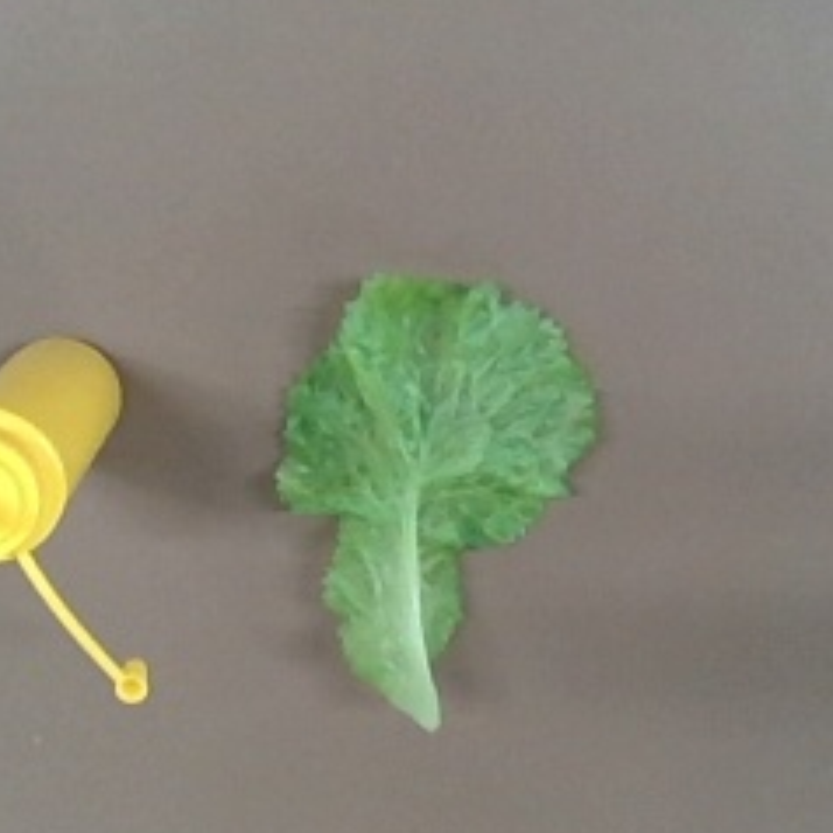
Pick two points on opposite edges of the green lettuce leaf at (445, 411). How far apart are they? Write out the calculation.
Real size ≈ 13.8 cm
Edge pixels: (336, 609), (507, 300)
Apparent size = √((507 - 336)² + (609 - 300)²) = 353 px
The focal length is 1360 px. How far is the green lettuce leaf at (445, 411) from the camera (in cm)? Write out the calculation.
Depth = focal length · real size / apparent size = 1360 · 13.8 / 353 = 53.2 cm
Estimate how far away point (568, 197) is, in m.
0.519
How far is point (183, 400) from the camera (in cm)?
53.6
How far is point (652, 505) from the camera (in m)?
0.547
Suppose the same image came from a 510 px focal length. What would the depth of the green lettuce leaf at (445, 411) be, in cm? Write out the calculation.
Depth = focal length · real size / apparent size = 510 · 13.8 / 353 = 19.9 cm
